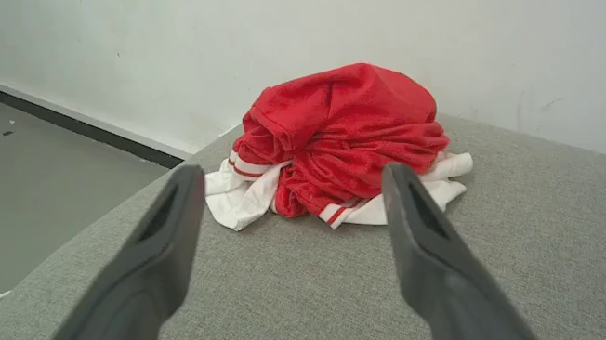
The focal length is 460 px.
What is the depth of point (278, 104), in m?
0.354
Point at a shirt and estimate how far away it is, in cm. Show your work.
Location: (341, 137)
Endpoints: (229, 152), (448, 139)
Size in pixels = √((448 − 229)² + (152 − 139)²) = 219 px
Real size ≈ 18.1 cm
Distance = focal length × real size ÷ size in pixels = 460 × 18.1 ÷ 219 = 38.0 cm
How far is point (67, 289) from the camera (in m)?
0.318
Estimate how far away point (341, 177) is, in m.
0.346
